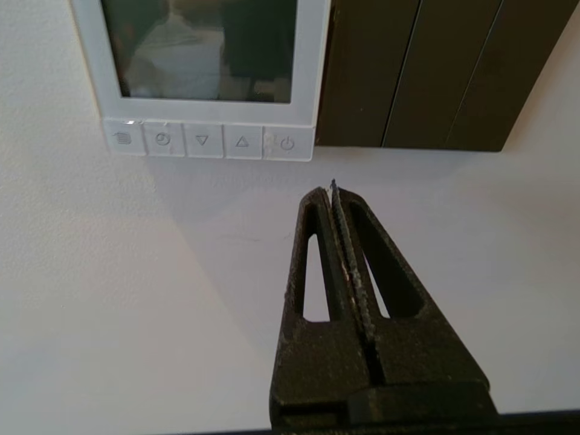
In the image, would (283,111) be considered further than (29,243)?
No

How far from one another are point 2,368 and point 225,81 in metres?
0.309

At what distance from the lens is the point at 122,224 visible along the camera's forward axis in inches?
8.67

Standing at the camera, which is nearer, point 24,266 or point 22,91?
point 22,91

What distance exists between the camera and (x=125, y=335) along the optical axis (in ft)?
0.926

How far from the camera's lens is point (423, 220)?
0.230 metres

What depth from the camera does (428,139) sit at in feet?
0.556

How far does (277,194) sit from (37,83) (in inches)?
4.83

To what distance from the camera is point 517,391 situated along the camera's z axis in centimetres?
36.7

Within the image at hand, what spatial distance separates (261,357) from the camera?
308mm

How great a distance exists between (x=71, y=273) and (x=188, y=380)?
14.3 cm

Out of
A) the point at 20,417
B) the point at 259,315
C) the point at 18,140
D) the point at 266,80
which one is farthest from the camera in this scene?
the point at 20,417

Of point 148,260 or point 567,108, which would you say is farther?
point 148,260

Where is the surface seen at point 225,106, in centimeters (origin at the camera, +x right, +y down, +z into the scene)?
(-2.4, -4.2, 14.8)

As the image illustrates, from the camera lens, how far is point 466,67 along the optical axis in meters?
0.149

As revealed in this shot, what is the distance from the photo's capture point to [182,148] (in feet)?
0.521

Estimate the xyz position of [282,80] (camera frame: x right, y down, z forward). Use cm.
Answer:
(-0.3, -5.0, 14.2)

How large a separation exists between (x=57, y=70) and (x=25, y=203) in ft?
0.277

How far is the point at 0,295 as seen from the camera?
24.9 cm

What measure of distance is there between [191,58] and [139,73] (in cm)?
2.0

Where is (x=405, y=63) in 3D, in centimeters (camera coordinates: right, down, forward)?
(4.3, -5.8, 14.6)

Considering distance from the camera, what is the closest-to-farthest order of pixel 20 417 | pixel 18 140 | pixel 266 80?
pixel 266 80, pixel 18 140, pixel 20 417

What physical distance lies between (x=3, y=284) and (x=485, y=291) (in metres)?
0.324
